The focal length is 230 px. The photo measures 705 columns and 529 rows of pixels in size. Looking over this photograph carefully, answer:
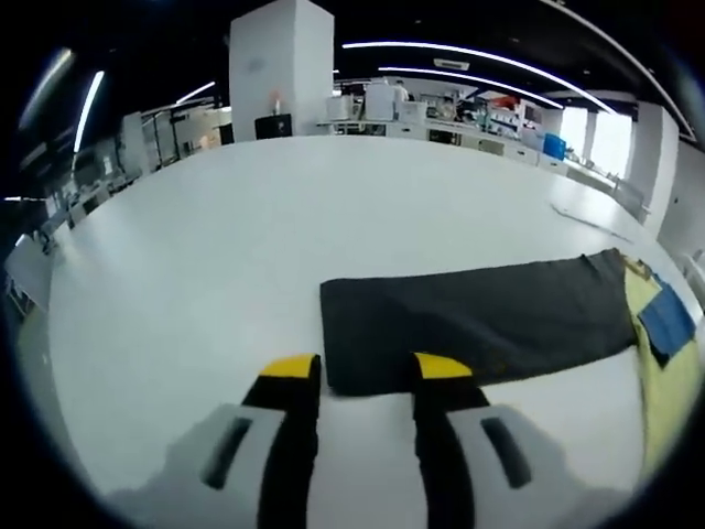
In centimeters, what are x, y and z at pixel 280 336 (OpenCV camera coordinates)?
(-5.4, 5.1, 14.0)

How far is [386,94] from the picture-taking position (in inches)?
73.31

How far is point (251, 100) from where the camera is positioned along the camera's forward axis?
6.533ft

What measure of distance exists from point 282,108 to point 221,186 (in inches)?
88.84

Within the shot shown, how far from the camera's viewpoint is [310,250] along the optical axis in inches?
8.61

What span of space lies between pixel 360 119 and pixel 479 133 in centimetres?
133.1

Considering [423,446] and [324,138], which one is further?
[324,138]

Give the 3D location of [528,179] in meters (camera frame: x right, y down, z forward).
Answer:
(0.482, -0.233, 0.523)

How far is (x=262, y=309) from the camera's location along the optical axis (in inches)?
6.22

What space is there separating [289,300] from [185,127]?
619.6cm

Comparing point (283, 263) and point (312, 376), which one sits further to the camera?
point (283, 263)

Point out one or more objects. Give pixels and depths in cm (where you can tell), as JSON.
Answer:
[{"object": "white table", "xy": [198, 243], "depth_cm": 23.3}, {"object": "long dark grey template strip", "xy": [474, 320], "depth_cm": 14.8}, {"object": "white pillar", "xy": [280, 55]}]

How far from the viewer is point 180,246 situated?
22.8 cm

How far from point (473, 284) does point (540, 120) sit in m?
5.969

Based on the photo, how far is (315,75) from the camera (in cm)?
210.9

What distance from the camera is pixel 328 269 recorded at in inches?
7.73

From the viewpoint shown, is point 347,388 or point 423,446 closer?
point 423,446

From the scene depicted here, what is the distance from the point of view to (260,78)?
182.3cm
